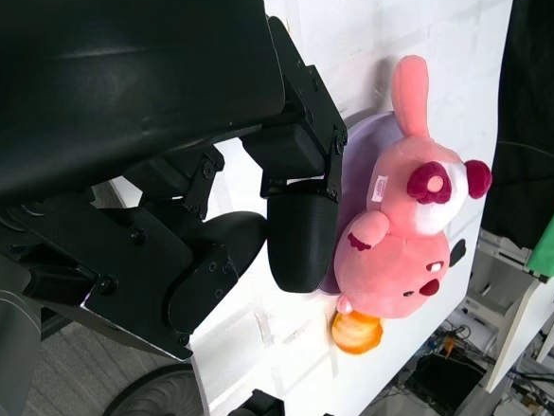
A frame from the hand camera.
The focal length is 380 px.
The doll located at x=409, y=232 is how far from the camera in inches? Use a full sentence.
From the lens, the doll located at x=409, y=232 is about 13.1 inches away.
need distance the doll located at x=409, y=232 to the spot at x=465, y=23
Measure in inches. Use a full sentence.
A straight line from the doll located at x=409, y=232 to the spot at x=465, y=23 would be 10.4 inches long.
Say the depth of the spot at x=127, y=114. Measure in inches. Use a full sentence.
The spot at x=127, y=114 has a depth from the camera of 2.5 inches.
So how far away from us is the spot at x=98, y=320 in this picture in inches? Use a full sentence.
Seen from the camera, the spot at x=98, y=320 lies at a depth of 3.2 inches.
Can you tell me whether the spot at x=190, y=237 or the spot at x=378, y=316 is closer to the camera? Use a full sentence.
Weighing the spot at x=190, y=237 against the spot at x=378, y=316 for camera distance, the nearer is the spot at x=190, y=237.
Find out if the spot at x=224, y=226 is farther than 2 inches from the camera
yes
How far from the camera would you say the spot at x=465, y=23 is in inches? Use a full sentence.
The spot at x=465, y=23 appears at a camera distance of 16.4 inches.
